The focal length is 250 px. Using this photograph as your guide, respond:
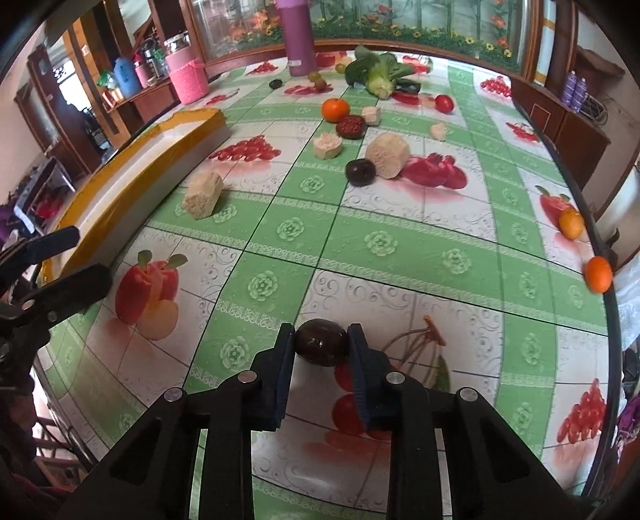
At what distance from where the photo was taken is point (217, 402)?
0.063 m

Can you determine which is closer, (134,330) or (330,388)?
(330,388)

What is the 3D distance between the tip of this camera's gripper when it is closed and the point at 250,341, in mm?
46

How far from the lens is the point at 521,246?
0.155 meters

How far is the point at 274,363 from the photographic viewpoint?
0.285 feet

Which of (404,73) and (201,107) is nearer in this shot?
(404,73)

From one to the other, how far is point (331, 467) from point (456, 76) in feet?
2.127

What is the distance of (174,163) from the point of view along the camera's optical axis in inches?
8.54

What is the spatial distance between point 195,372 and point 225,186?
17.4cm

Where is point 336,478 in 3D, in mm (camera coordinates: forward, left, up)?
(97, -10, -115)

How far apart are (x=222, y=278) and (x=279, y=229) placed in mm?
57

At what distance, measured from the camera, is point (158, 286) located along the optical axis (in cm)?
17.1

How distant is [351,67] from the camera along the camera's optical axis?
0.956 feet

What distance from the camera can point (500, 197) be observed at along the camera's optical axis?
18.4 centimetres

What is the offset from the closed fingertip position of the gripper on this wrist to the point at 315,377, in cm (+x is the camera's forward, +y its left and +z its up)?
(0.0, 0.3, -2.6)

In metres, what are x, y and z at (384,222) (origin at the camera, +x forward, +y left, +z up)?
(0.180, -0.051, 0.034)

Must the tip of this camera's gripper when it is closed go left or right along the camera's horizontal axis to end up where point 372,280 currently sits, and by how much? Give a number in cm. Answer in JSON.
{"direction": "right", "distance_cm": 3.4}

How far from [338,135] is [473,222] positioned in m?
0.172

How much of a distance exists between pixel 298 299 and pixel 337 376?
2.12 inches

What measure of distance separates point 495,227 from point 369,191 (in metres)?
0.116

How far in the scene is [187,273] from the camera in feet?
0.572

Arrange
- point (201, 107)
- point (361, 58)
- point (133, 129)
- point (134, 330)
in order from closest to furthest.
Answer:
point (134, 330), point (361, 58), point (201, 107), point (133, 129)

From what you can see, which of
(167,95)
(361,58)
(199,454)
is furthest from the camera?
(167,95)

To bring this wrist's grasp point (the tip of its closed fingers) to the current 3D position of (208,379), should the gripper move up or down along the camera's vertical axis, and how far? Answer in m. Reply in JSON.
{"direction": "down", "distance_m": 0.035}

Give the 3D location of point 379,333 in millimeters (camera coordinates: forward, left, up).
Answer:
(137, -36, -39)

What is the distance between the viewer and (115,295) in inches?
6.77
